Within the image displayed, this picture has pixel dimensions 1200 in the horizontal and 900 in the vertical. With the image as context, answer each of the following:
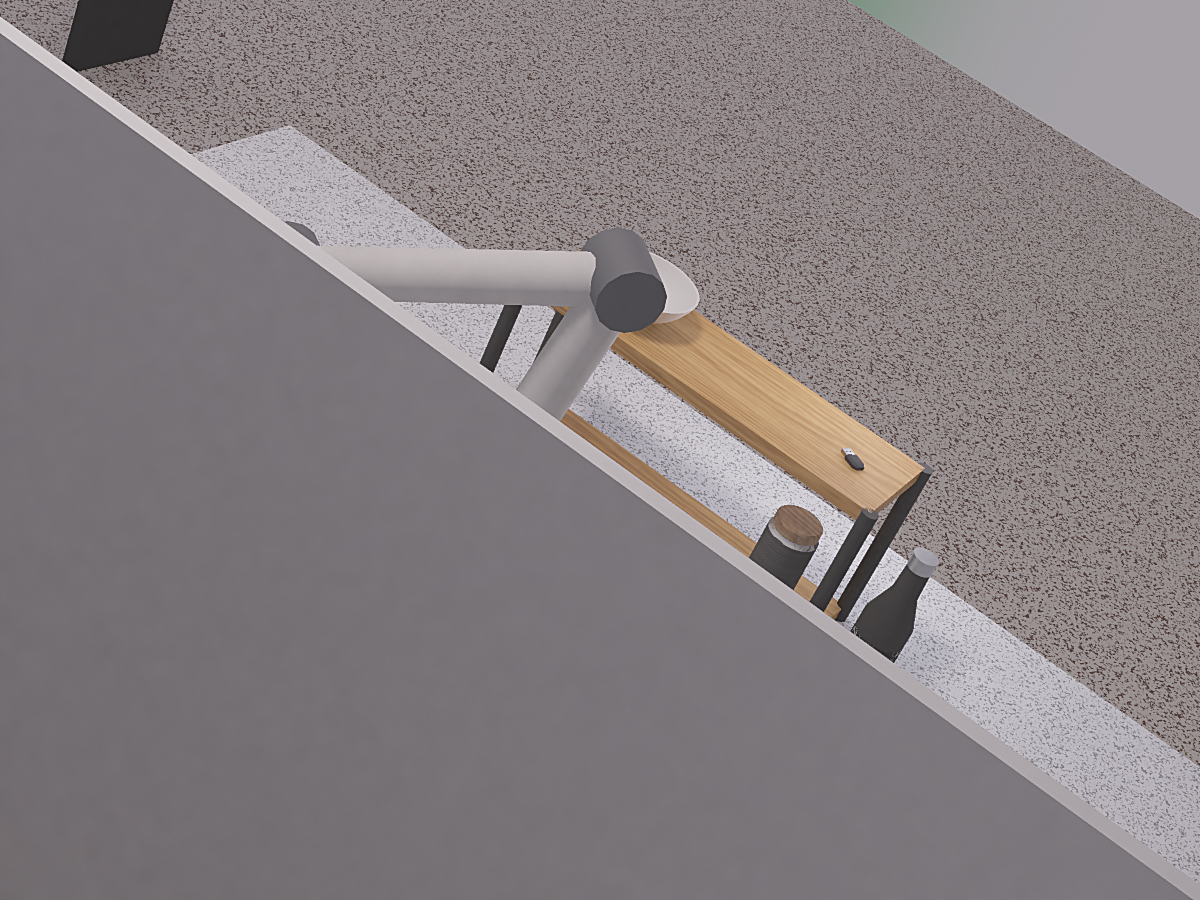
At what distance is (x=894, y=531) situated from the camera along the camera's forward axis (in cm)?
251.8

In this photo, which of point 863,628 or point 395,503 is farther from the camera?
point 863,628

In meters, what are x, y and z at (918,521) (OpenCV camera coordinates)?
(0.656, 0.147, 4.418)

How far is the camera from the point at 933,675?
2.579 meters

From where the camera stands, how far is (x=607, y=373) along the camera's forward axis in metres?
2.851

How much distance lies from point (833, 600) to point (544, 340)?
1.587 feet

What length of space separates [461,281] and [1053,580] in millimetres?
2428

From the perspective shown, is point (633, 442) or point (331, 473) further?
point (633, 442)

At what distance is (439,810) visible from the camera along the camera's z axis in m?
1.803

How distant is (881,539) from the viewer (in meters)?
2.526

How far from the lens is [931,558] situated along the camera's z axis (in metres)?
2.334

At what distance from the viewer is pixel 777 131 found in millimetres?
5758

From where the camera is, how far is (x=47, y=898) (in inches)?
83.31

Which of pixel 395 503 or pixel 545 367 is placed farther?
pixel 545 367

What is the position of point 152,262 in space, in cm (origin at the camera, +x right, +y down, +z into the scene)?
(-37.1, -15.5, 177.9)

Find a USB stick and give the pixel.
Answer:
(852,459)

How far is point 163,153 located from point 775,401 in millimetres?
939

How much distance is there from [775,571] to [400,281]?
543 millimetres
